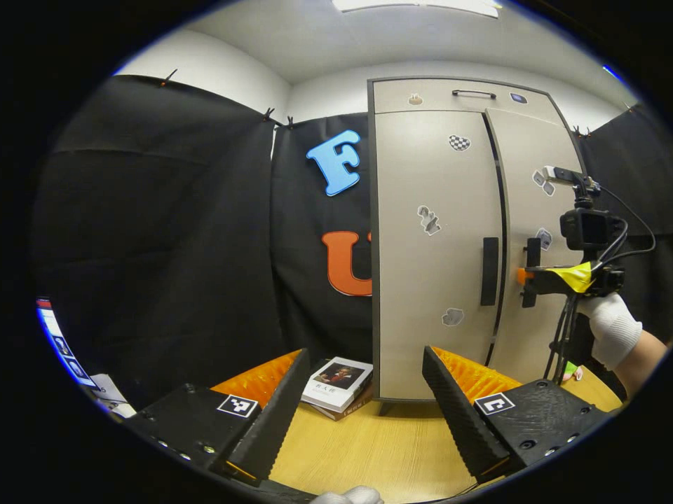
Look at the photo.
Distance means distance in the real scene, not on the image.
How much is the distance from the spot at <212, 329> to the spot at <298, 171>? Answer in a sentence.
Going straight from the spot at <212, 329> to the spot at <298, 171> covers 84.2 centimetres.
Give me the depth of the spot at <438, 274>. Answer in a sentence.
The spot at <438, 274> has a depth from the camera of 39.1 centimetres.
At what distance from the camera does the spot at <212, 329> appear? Answer in a sentence.
The camera sees the spot at <212, 329> at a depth of 67.0 centimetres.
Distance from the spot at <346, 209> to the spot at <438, 274>? Answer in a sentence.
The spot at <346, 209> lies at a distance from the spot at <438, 274> of about 64.0 centimetres.
What distance separates the spot at <206, 176> from the spot at <259, 244>? Answer in a sentence.
Measured point to point, the spot at <206, 176> and the spot at <259, 244> are 38.2 centimetres apart.
